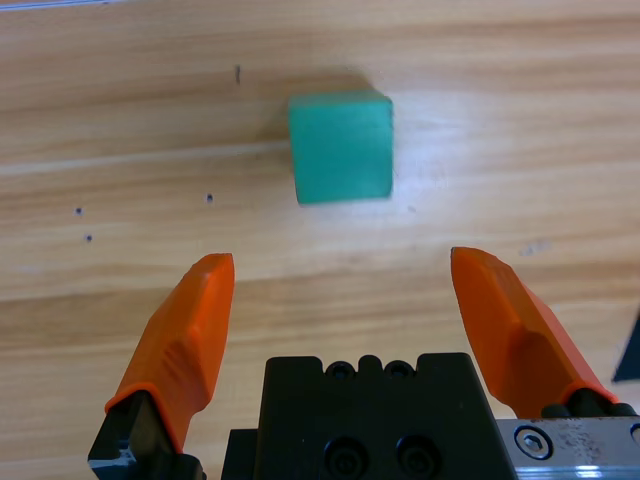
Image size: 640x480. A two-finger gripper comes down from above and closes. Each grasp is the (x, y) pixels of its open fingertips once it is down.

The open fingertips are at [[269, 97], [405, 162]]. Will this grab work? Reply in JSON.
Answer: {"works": true}

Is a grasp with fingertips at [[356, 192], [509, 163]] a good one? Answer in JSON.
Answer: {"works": false, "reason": "finger_hits_object"}

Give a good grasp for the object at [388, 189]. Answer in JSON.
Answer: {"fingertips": [[268, 146], [403, 133]]}

